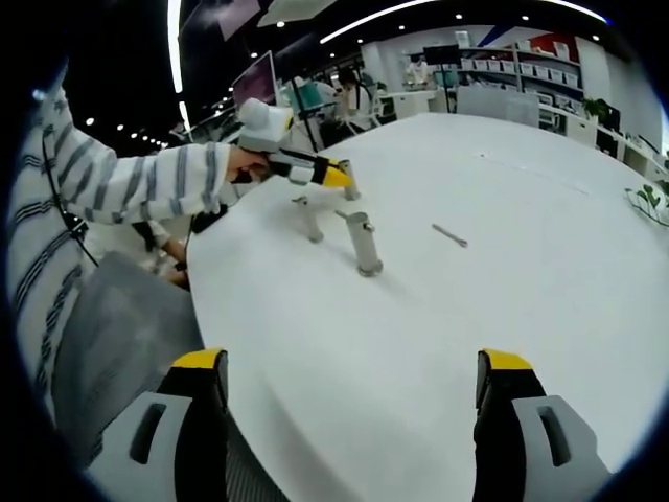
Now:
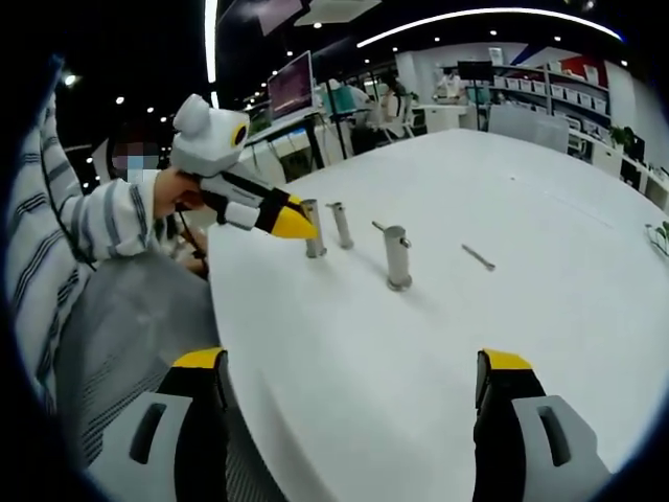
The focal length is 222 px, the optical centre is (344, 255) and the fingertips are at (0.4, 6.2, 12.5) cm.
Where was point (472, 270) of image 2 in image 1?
[443, 249]
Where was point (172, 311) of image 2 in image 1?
[161, 324]
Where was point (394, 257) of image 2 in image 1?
[360, 243]
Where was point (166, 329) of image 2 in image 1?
[158, 340]
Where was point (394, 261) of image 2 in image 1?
[361, 247]
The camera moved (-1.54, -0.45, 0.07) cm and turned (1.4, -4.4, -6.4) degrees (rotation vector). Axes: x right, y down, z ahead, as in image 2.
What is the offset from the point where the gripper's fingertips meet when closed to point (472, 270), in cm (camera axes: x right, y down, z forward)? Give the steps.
Same point in image 1: (443, 249)
Lens distortion: too large to triangulate
Depth ≈ 21.5 cm
Right of the camera ≈ 14.0 cm
Down from the camera ≈ 1.6 cm
Offset = (right, down, depth) - fingertips = (14.0, 1.6, 21.5) - (0.4, 6.2, 12.5) = (13.6, -4.6, 9.0) cm
Between the fingers? no
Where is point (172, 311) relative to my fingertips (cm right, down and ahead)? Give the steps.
Same point in image 1: (161, 324)
Lens distortion: too large to triangulate
Depth ≈ 21.1 cm
Right of the camera ≈ -21.6 cm
Down from the camera ≈ 7.0 cm
Offset = (right, down, depth) - fingertips = (-21.6, 7.0, 21.1) - (0.4, 6.2, 12.5) = (-22.0, 0.8, 8.6) cm
Between the fingers? no
